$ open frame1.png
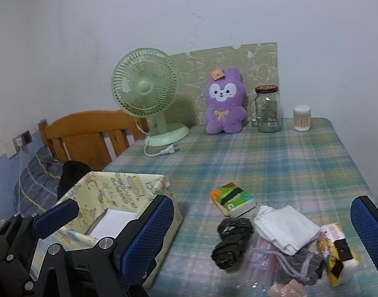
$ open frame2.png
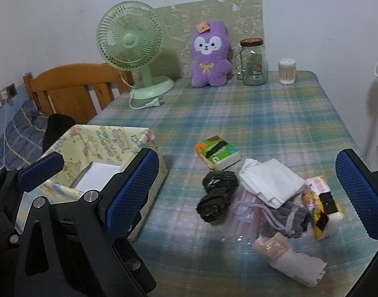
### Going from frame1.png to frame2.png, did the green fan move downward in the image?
No.

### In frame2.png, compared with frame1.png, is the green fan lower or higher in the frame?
Higher.

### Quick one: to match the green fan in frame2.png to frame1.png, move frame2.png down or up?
Down.

